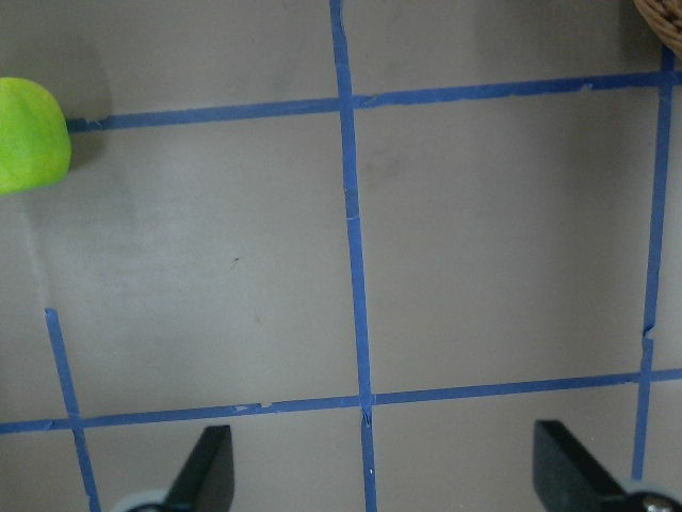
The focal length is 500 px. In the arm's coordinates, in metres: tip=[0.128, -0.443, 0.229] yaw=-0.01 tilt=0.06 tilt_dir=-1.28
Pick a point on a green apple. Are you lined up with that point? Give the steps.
Green apple: pixel (34, 133)
Where the gripper would land: (353, 279)
Error right in the picture ≈ -0.202 m
Error up in the picture ≈ 0.111 m
Picture right, in the arm's axes = (cos(yaw), sin(yaw)) = (cos(-0.01), sin(-0.01)) = (1.000, -0.010)
Picture up, in the arm's axes = (-sin(yaw), cos(yaw)) = (0.010, 1.000)
Move = error right × picture right + error up × picture up = -0.202 × (1.000, -0.010) + 0.111 × (0.010, 1.000) = (-0.201, 0.113) m
Goal = tip + move = (0.128, -0.443) + (-0.201, 0.113) = (-0.073, -0.330) m
Length of the move = √((-0.201)² + 0.113²) = 0.231 m
Lined up (within 0.02 m)? 0.231 ≥ 0.02, so no
